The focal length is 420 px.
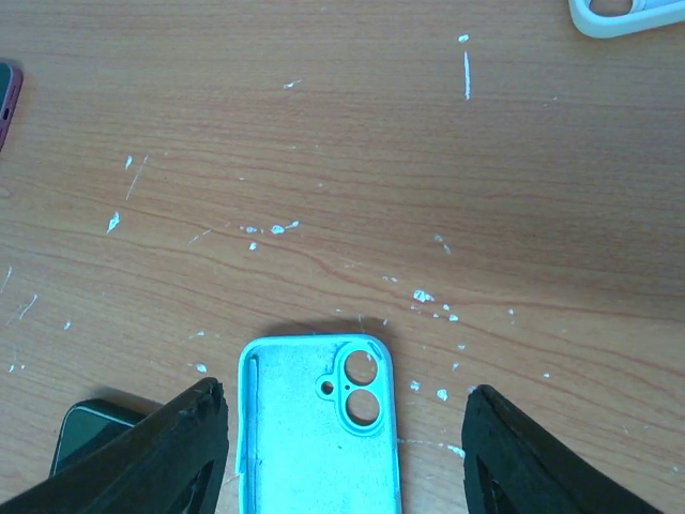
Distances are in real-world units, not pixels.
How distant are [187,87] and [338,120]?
0.335ft

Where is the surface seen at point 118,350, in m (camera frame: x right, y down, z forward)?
(-0.131, 0.056, 0.243)

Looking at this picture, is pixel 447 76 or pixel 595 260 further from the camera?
pixel 447 76

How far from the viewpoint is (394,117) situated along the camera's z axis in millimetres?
205

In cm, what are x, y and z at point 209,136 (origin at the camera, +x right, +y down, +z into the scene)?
(-7.6, -6.8, 24.0)

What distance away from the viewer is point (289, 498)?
19.5cm

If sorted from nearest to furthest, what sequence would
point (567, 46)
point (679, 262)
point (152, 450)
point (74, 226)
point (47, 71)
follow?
point (152, 450) → point (679, 262) → point (567, 46) → point (74, 226) → point (47, 71)

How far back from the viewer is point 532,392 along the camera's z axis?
17.1 cm

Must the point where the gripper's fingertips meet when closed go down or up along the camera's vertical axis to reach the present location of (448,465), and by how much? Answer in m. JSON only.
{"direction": "down", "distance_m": 0.057}

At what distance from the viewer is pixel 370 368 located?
193 millimetres

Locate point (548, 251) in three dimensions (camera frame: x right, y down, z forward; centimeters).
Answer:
(8.7, -0.2, 17.6)

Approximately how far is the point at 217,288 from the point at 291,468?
0.321 feet

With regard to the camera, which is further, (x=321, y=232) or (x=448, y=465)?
(x=321, y=232)

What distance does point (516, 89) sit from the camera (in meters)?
0.188

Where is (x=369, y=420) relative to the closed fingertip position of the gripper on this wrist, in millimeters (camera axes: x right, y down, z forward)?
(11, 42, 94)

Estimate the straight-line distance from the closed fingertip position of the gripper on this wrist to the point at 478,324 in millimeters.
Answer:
103

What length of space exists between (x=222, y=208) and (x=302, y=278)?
0.208 feet

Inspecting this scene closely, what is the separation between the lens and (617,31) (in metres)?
0.173

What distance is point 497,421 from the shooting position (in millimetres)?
76

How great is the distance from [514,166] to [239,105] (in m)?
0.151

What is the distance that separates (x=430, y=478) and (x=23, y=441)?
251mm

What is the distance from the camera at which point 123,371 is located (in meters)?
0.240

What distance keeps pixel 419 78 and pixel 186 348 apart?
0.185 meters

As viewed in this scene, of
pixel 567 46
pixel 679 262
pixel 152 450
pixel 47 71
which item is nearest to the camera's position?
pixel 152 450

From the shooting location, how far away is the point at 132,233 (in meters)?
0.250

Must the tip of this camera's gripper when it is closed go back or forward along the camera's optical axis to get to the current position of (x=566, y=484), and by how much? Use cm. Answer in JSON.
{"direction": "back", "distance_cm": 4.0}
